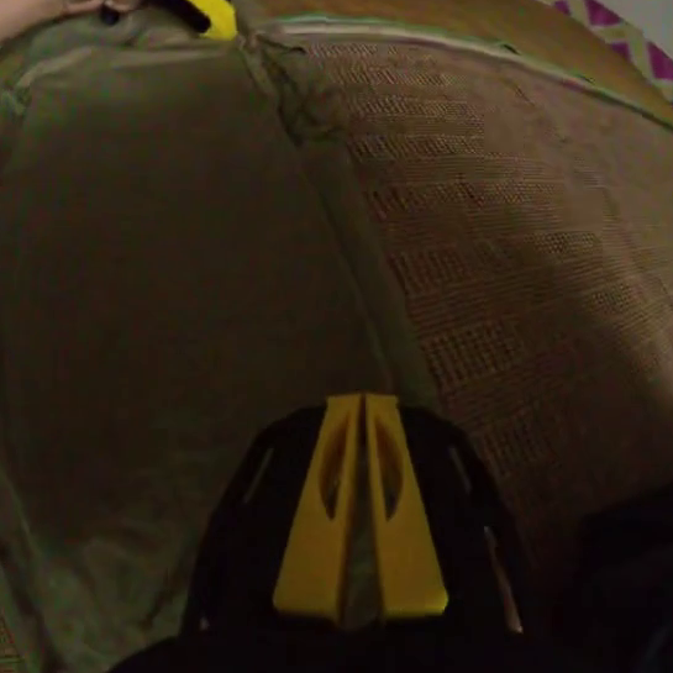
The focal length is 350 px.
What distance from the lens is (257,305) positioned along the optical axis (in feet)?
0.634

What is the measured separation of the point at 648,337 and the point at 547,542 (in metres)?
0.231

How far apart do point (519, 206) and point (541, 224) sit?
0.026m

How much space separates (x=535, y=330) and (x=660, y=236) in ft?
1.092

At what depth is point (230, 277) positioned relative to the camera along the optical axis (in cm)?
19.7

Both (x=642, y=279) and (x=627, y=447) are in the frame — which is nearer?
(x=627, y=447)

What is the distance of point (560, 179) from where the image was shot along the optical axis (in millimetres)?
326

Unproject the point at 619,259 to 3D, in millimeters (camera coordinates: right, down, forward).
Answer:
(290, -94, 291)

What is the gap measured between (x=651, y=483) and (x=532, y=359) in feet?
0.503

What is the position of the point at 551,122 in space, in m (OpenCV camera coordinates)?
(0.284, -0.312, 0.388)

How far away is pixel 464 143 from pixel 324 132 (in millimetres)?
148

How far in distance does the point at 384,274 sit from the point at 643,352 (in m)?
0.254

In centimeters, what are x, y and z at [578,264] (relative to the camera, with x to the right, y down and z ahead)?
(21.8, -7.4, 27.3)

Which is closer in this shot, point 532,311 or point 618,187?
point 532,311

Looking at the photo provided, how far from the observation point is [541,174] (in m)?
0.322

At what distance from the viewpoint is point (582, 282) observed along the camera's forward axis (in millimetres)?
265

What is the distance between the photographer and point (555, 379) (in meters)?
0.221

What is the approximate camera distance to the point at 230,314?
18.9 centimetres

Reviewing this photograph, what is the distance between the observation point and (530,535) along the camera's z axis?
16.9 cm

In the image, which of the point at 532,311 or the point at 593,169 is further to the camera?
the point at 593,169

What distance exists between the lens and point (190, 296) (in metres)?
0.188
